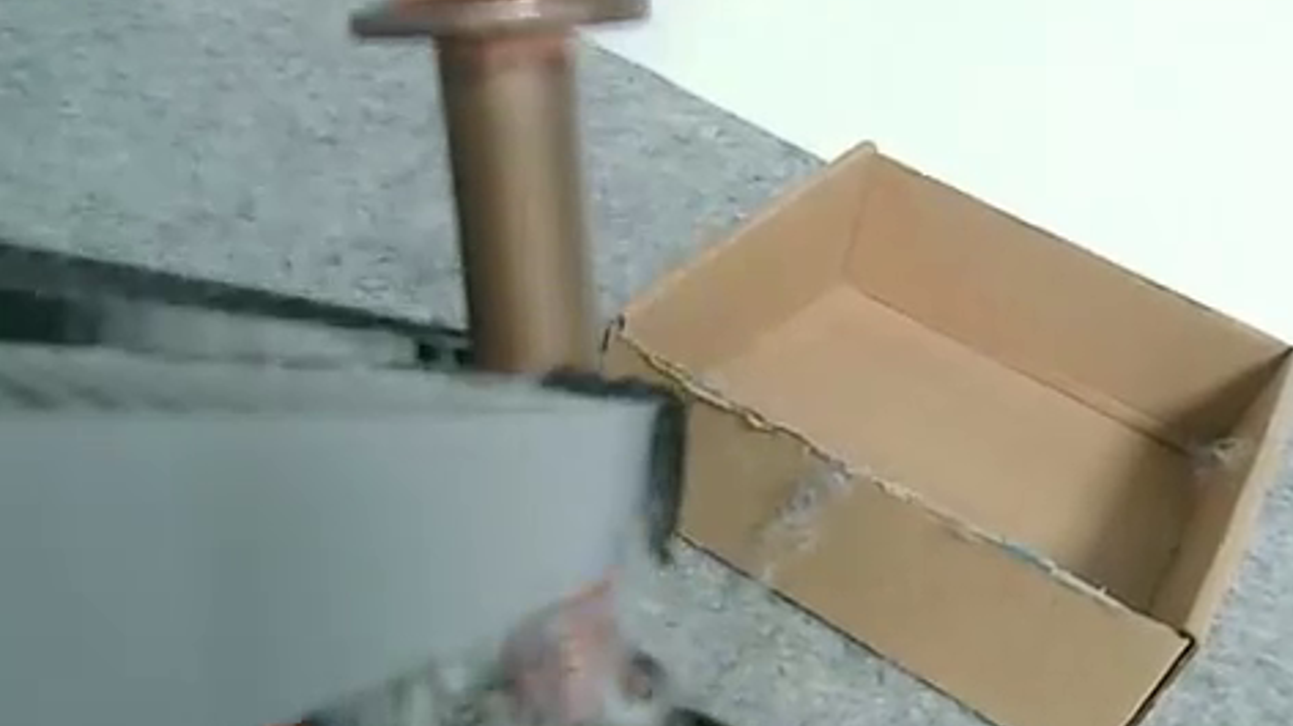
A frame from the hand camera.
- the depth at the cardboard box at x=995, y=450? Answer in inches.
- ~14.6 inches.
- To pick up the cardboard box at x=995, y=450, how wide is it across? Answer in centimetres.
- ~14.9 centimetres.
